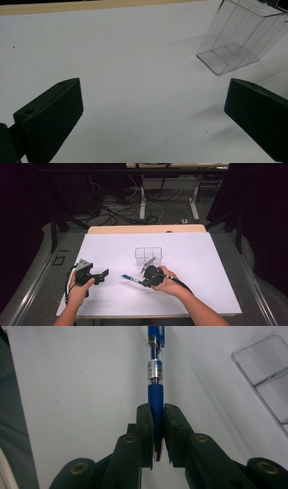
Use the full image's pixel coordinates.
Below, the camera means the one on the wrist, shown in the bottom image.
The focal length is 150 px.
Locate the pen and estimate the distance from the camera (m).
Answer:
[156, 377], 0.094 m

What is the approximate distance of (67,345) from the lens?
0.179 meters

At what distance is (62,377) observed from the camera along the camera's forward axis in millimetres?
169

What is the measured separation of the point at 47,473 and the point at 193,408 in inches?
6.29

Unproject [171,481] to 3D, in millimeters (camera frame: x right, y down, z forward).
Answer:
(25, 68, 134)

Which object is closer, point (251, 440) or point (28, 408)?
point (251, 440)

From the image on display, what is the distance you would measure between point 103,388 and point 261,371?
0.167 m

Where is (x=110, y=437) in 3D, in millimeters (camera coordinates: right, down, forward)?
(-34, 30, 149)

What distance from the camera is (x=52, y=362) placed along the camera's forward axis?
17.5 cm

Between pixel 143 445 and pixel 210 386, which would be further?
pixel 210 386

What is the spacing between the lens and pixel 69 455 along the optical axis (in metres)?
0.148

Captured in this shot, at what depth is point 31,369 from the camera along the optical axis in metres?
0.175

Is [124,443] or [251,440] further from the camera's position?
[251,440]

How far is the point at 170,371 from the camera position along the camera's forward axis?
0.525ft

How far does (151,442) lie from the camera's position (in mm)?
75

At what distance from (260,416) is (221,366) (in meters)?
0.061

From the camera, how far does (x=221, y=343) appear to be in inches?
6.40

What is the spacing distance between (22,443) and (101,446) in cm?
13.0
